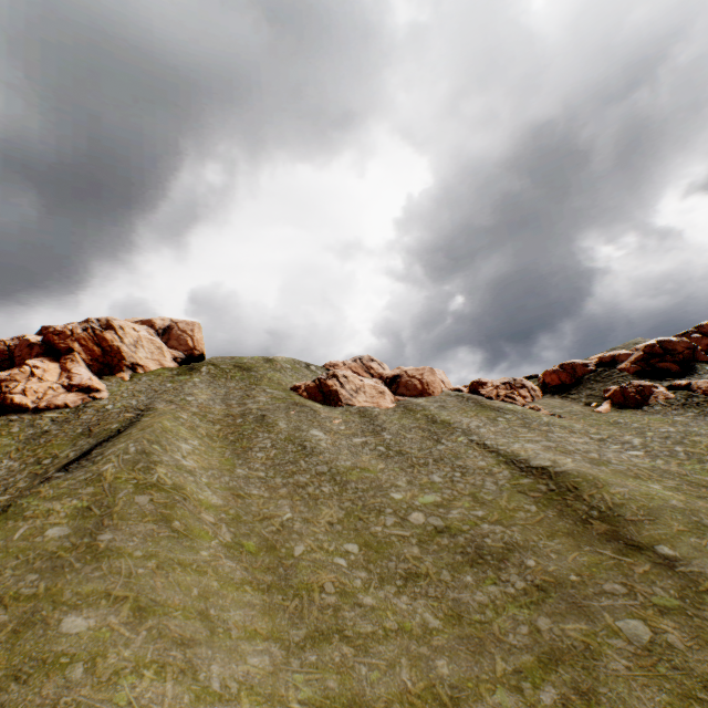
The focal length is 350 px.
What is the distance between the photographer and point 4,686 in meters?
11.8

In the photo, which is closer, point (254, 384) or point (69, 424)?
point (69, 424)

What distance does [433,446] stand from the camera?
126 ft

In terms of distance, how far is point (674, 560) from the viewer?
19.6m

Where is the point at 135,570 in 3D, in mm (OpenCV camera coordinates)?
(-10984, 10873, 17797)

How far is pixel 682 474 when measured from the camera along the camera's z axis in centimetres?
2966

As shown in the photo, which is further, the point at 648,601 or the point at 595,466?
the point at 595,466

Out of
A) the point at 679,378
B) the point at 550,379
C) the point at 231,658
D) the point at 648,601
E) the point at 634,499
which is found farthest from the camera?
the point at 550,379

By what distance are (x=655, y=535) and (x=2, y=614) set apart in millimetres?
33430

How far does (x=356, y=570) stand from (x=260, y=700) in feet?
30.2

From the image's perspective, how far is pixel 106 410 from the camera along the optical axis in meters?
47.2

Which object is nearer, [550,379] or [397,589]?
[397,589]

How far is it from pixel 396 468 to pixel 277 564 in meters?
15.7

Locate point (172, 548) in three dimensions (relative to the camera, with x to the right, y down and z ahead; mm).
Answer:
(-10386, 11080, 20203)

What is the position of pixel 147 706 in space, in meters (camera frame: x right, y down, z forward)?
(-6.82, 11.64, 11.70)

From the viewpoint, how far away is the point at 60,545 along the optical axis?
61.9 feet

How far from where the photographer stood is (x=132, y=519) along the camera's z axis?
71.2 ft

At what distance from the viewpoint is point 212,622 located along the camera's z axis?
1619cm

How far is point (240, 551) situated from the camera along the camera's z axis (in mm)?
22031

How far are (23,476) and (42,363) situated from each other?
2675cm

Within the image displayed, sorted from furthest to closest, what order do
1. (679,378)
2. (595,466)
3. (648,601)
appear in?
(679,378) → (595,466) → (648,601)

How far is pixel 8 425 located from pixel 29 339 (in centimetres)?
1904

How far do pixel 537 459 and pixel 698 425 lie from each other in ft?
76.0
